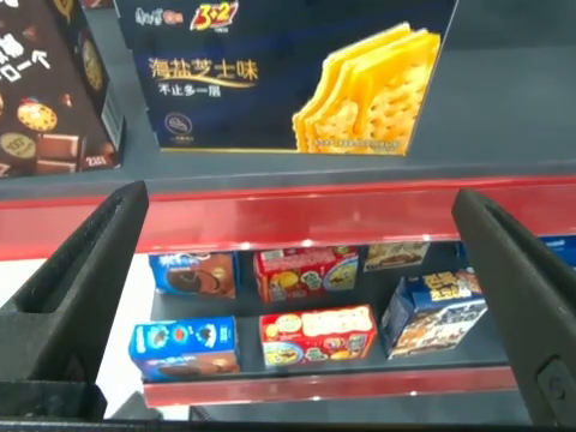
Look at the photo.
Query: Checking: how far is the point at [226, 388] from my camera right now, in centimetres? No need to be exact. Write numbers in words.
Result: fifty-six centimetres
Query: camera to the dark blue cracker box at [293, 72] distance pls
Give it in centimetres. No need to be exact. Write numbers in words.
Result: twenty-one centimetres
Query: I want the one farther from the camera, the point at [279, 148] or the point at [527, 289].
Result: the point at [279, 148]
Query: the point at [63, 306] vs the point at [539, 42], which is further away
Result: the point at [539, 42]
Query: What distance separates the point at [492, 385] from the camera, in centimetres? No need to be exact. Write numbers in words.
Result: fifty-eight centimetres
Query: Along the viewing direction, how far away is the point at [473, 29], in centimetres? No need to be exact. Write numbers in words.
Result: thirty-six centimetres
